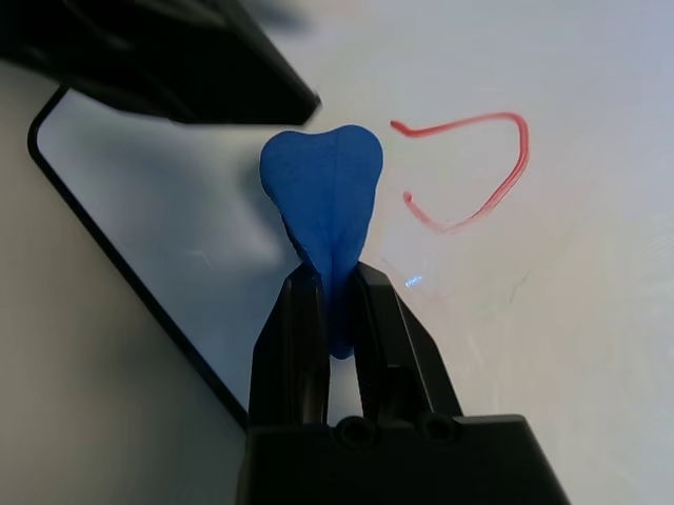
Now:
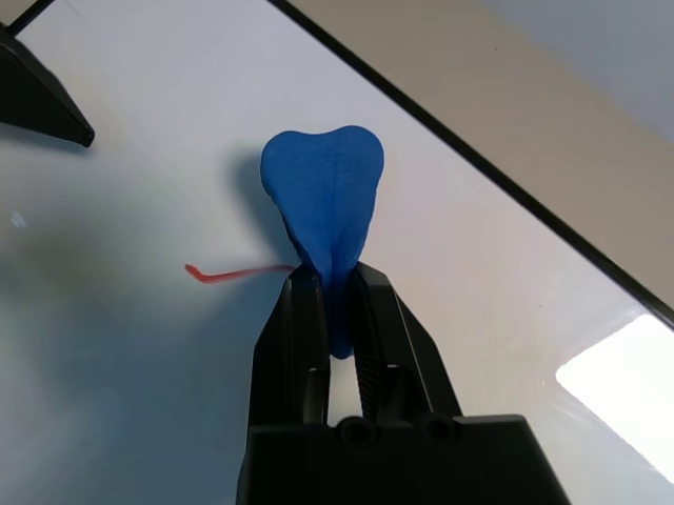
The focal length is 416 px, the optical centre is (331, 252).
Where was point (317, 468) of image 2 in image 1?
on the gripper
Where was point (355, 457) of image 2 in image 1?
on the gripper
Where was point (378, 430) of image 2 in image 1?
on the gripper
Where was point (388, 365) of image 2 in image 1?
on the gripper
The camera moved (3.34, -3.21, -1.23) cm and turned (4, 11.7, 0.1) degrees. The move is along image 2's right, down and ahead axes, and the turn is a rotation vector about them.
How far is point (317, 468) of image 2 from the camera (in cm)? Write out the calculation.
Match in image 1: it moves with the camera, so can't triangulate
Estimated depth ~ 6.1 cm
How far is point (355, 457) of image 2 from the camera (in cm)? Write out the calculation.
Match in image 1: it moves with the camera, so can't triangulate
Estimated depth ~ 6.3 cm
